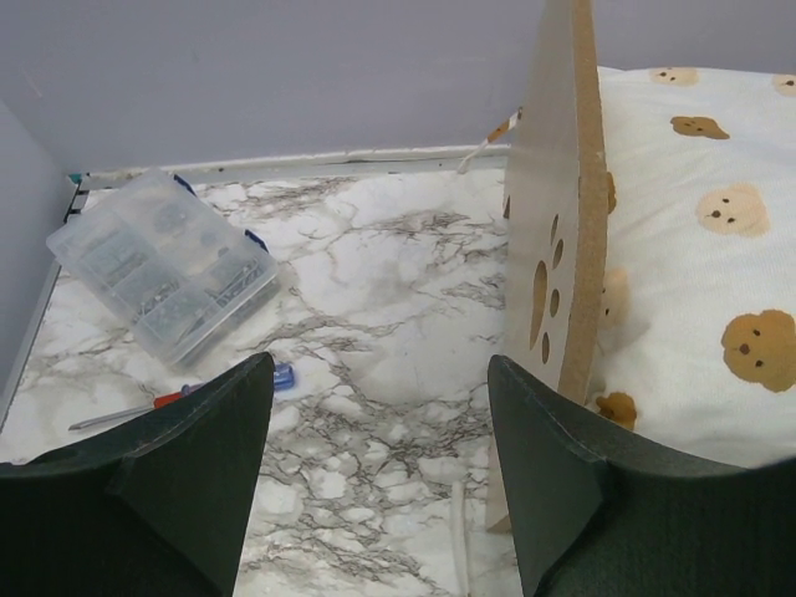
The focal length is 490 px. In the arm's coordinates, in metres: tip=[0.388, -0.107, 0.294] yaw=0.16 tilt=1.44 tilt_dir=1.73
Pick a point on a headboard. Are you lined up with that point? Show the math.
Headboard: pixel (556, 224)
Where the gripper would land if lowered vertically: (394, 517)
Gap right in the picture ≈ 0.088 m
Gap up in the picture ≈ 0.110 m
Picture right, in the arm's axes = (cos(yaw), sin(yaw)) = (cos(0.16), sin(0.16)) = (0.987, 0.159)
Picture up, in the arm's axes = (-sin(yaw), cos(yaw)) = (-0.159, 0.987)
Move = gap right · picture right + gap up · picture up = 0.088 · (0.987, 0.159) + 0.110 · (-0.159, 0.987) = (0.069, 0.123) m
New position = tip + move = (0.388, -0.107) + (0.069, 0.123) = (0.457, 0.016) m
Length of the move = √(0.069² + 0.123²) = 0.141 m
Lined up (within 0.02 m)? 0.141 ≥ 0.02, so no
